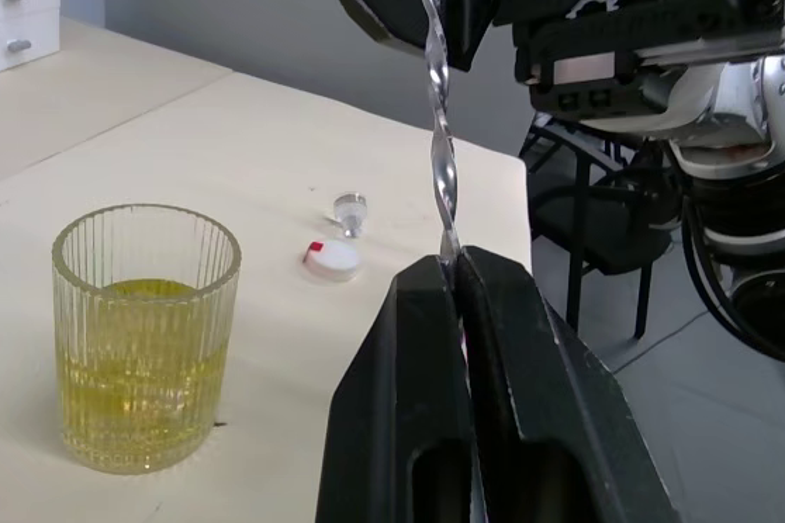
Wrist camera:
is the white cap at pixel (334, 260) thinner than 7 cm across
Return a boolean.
True
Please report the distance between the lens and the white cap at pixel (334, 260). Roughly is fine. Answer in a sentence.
From the lens, the white cap at pixel (334, 260) is about 39 cm away.
